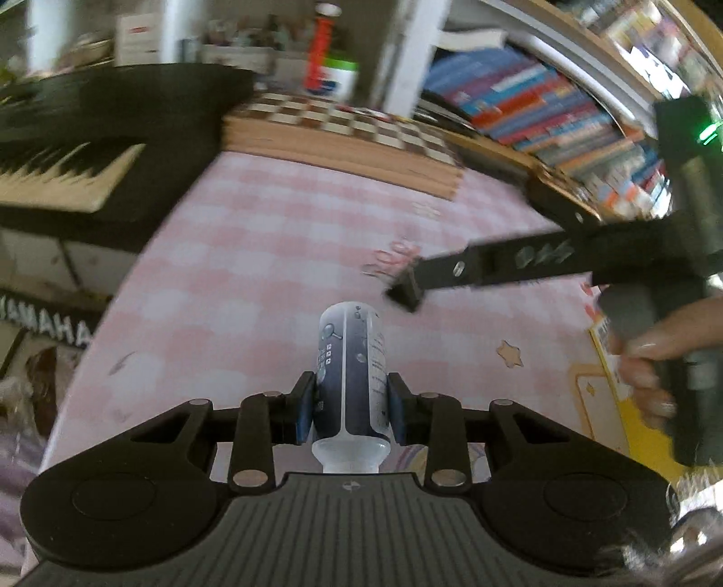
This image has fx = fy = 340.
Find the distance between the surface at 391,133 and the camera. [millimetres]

378

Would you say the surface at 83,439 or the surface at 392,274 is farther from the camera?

surface at 392,274

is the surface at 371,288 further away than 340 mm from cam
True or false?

false

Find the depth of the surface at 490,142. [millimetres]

523

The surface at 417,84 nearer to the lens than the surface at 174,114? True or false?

false

